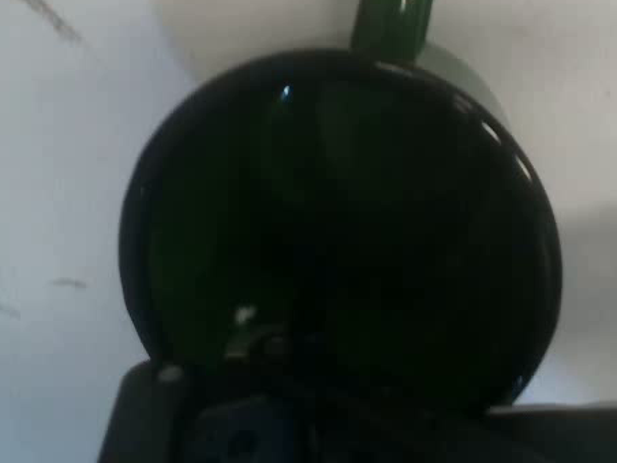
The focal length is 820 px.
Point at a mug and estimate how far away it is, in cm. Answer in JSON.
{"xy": [336, 202], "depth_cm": 22.1}
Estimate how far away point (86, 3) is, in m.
0.24
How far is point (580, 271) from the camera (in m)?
0.24
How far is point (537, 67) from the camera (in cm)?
22.9
